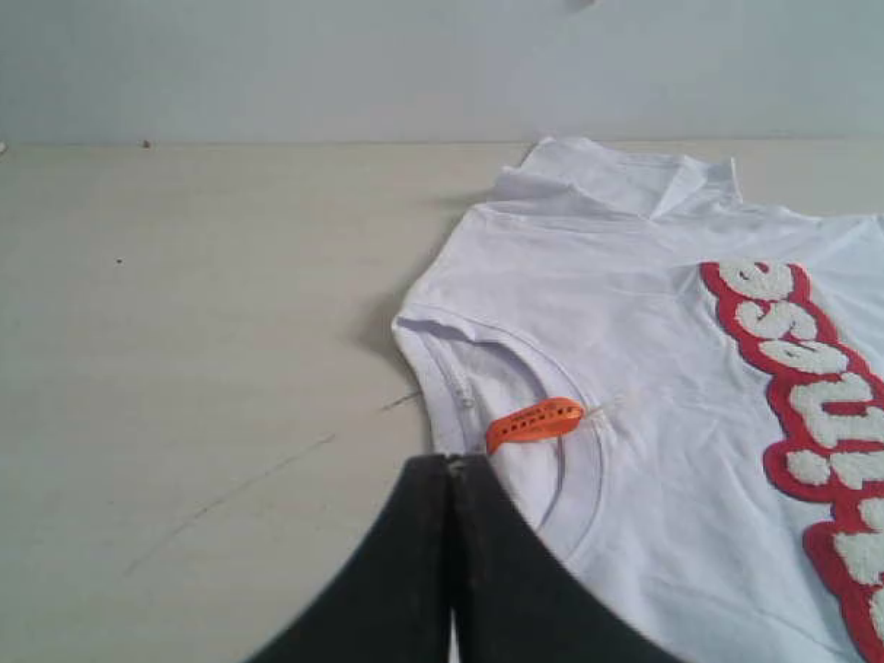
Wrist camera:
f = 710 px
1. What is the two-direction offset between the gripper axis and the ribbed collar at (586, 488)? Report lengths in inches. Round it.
3 inches to the right and 5 inches down
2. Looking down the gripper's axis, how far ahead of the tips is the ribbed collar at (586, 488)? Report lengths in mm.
188 millimeters
